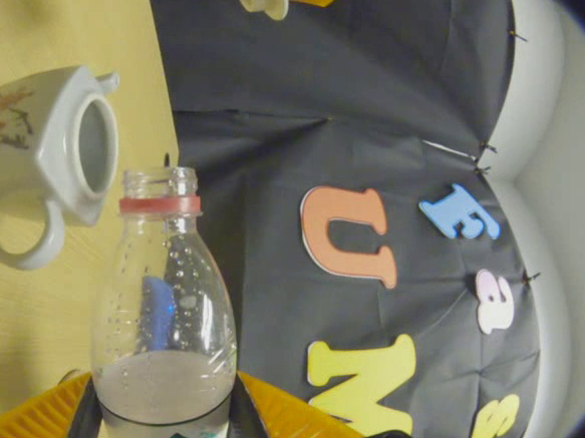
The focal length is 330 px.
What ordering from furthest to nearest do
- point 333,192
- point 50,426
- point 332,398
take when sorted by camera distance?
1. point 333,192
2. point 332,398
3. point 50,426

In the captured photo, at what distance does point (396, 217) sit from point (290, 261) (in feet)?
1.15

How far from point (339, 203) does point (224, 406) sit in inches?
31.10

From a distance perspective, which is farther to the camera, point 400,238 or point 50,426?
point 400,238

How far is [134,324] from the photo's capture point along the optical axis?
0.319ft

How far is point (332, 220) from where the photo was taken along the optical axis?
0.86m

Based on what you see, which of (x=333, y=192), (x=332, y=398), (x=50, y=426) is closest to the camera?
(x=50, y=426)

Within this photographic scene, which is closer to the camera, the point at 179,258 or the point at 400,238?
the point at 179,258

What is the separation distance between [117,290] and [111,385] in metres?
0.04

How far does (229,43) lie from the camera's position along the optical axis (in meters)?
0.89

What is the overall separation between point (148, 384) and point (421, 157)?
105.5 centimetres

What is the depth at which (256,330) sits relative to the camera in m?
0.68

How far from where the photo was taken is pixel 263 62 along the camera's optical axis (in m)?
0.92

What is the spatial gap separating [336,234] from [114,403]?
0.78 meters

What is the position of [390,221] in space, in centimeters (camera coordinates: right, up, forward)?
(27.9, 0.2, 90.1)

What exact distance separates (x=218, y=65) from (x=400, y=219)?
0.72 m

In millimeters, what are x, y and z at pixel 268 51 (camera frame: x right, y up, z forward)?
(-21, 588, 921)

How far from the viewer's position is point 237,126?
0.89 meters

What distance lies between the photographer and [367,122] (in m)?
1.02

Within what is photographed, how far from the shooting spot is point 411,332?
0.77 m

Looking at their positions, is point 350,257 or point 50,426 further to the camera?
point 350,257

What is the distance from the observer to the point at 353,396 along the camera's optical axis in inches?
25.32

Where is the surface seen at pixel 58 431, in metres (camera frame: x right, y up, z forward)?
(-0.067, -0.078, 0.064)
